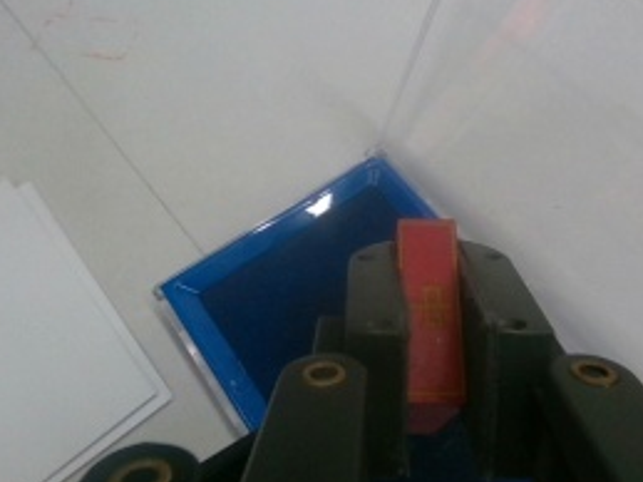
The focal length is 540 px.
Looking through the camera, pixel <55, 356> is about 6.9 inches away.
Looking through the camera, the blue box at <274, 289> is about 6.4 inches away.
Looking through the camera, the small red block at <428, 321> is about 3.6 inches away.
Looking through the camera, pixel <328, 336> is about 3.3 inches away.
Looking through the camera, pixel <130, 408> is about 6.5 inches away.
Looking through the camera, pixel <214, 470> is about 2.5 inches away.
